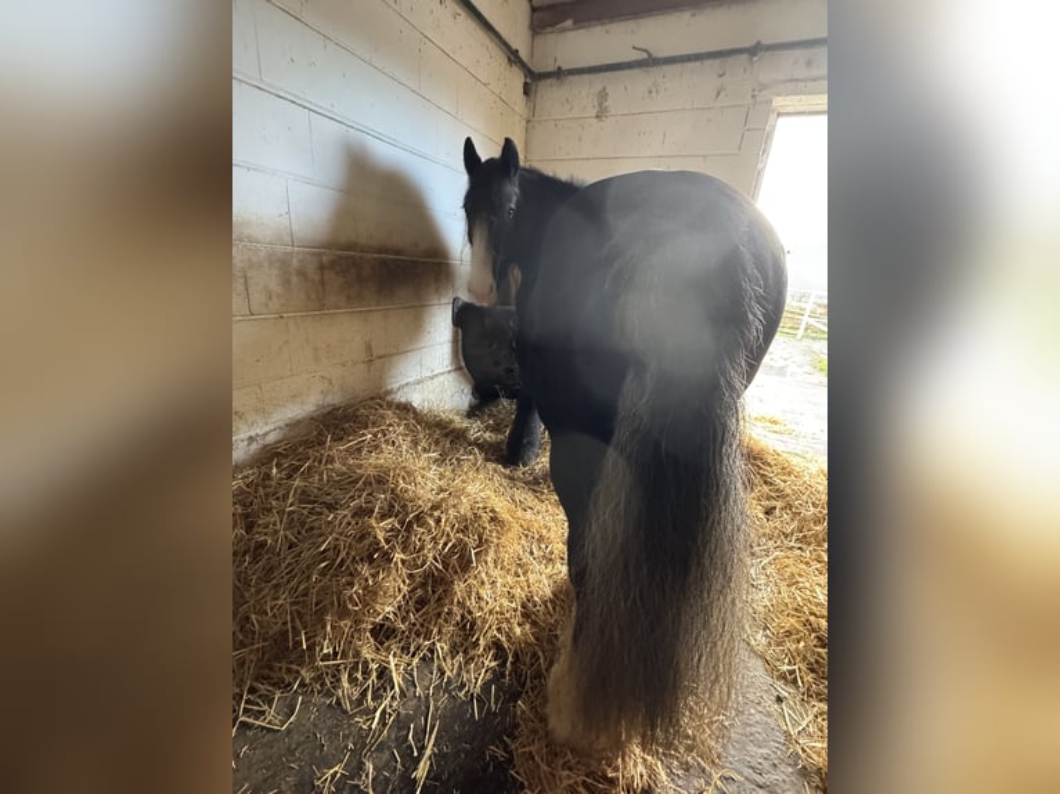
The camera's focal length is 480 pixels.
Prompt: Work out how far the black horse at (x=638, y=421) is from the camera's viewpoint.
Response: 1.190 m

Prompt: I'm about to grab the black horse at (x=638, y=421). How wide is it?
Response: 0.545 m

